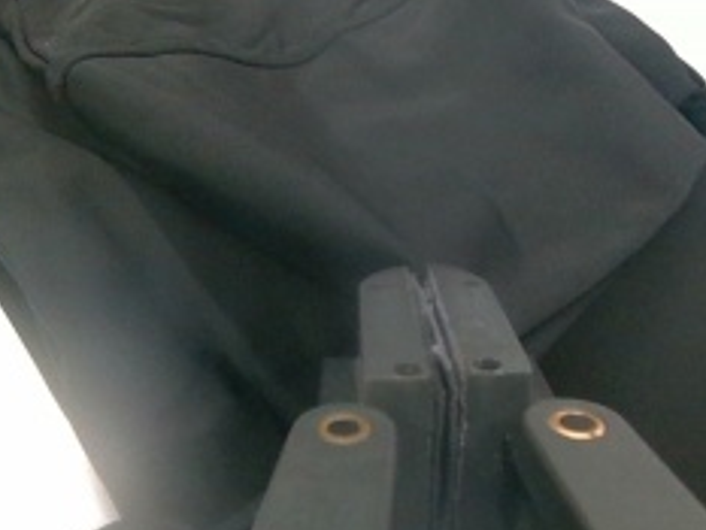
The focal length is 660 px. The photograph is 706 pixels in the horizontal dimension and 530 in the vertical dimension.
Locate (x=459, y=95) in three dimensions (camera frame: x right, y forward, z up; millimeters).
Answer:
(31, 194, 50)

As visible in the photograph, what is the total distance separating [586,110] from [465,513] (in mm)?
140

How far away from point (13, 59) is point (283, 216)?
0.370ft

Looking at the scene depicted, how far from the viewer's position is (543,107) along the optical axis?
190mm

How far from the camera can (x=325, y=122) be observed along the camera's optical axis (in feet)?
0.618

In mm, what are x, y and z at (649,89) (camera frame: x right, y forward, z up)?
(87, 191, 51)

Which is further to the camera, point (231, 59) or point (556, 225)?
point (231, 59)

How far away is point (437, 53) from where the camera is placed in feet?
0.670

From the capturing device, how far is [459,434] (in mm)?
81

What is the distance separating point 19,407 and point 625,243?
15.1 cm

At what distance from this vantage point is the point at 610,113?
187mm

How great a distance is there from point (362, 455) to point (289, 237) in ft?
0.339

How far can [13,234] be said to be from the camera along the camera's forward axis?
16.9 cm

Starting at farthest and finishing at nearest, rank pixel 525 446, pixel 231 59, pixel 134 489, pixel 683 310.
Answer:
1. pixel 231 59
2. pixel 683 310
3. pixel 134 489
4. pixel 525 446

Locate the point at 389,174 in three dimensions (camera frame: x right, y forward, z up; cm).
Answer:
(1.0, 17.8, 2.4)

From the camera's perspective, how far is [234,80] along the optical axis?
19.8 cm

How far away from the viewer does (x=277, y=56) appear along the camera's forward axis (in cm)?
20.5

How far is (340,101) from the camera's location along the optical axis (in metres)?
0.194

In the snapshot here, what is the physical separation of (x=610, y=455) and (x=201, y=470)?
8.5 cm

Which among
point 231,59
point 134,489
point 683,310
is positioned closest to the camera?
point 134,489

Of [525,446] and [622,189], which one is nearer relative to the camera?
[525,446]

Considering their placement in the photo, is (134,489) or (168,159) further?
(168,159)
